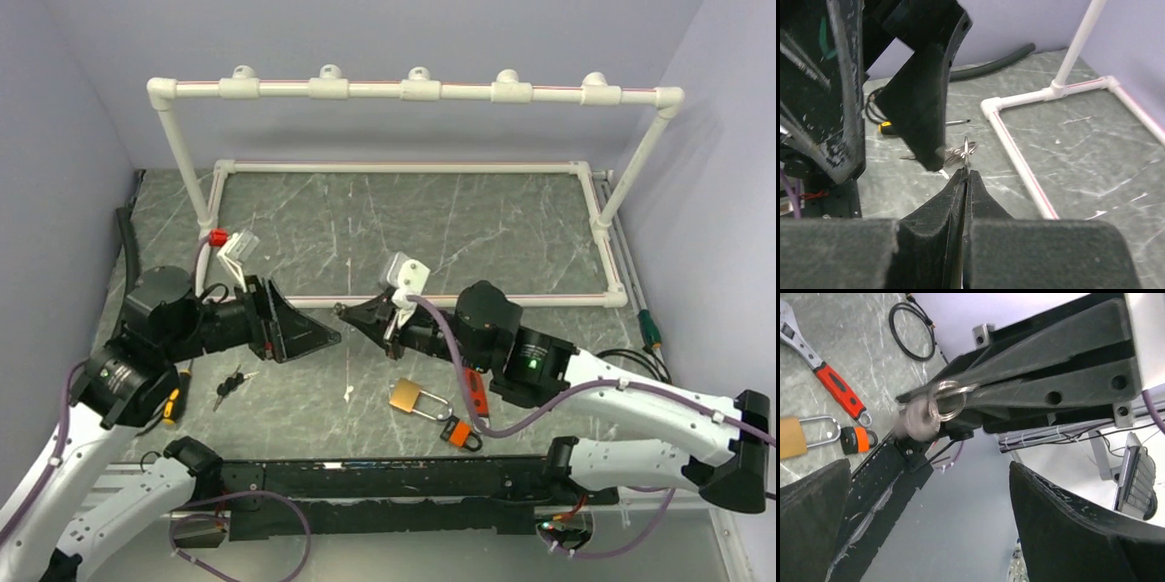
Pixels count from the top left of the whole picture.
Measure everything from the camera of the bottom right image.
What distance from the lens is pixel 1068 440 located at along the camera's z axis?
846 mm

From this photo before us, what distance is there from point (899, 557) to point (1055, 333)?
1.566ft

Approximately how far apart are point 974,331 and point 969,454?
1.924 feet

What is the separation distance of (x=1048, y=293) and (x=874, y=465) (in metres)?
0.540

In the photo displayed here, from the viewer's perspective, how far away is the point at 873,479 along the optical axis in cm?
50.5

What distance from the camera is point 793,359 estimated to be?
42.8 cm

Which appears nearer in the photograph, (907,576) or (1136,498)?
(907,576)

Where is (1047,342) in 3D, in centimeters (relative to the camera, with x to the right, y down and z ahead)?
(3.9, -5.0, 15.7)

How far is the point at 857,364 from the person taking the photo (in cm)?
53.6

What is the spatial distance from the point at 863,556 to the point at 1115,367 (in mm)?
443

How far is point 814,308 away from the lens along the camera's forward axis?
0.481 metres

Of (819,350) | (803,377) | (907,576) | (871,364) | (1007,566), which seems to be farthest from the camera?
(1007,566)

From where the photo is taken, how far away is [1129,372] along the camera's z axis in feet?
0.509

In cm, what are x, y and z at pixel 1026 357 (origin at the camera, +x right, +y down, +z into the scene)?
(2.8, -4.2, 15.7)

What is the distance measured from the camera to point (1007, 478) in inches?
36.65

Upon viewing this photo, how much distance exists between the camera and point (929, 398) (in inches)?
5.68

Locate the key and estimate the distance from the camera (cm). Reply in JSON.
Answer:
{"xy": [920, 421], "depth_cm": 14.9}

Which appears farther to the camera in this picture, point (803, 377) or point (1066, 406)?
point (803, 377)
